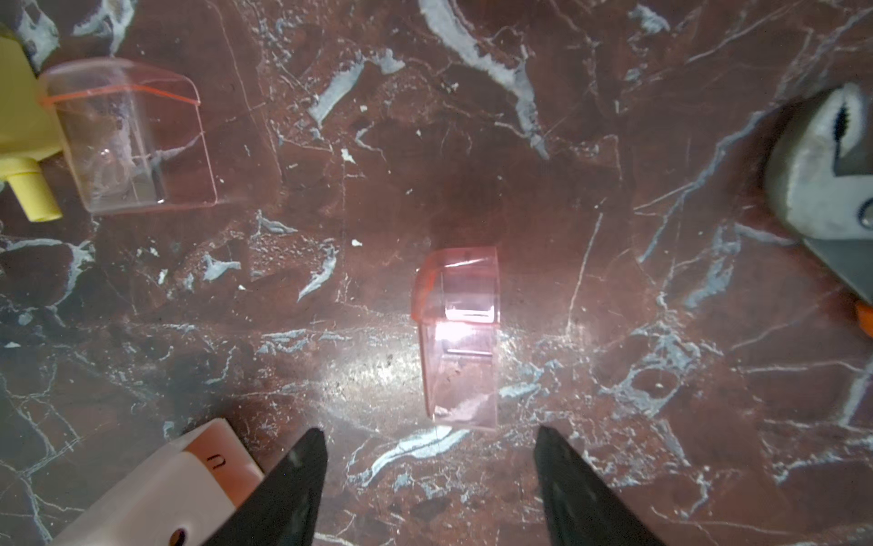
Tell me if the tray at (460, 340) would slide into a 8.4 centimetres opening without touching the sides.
Yes.
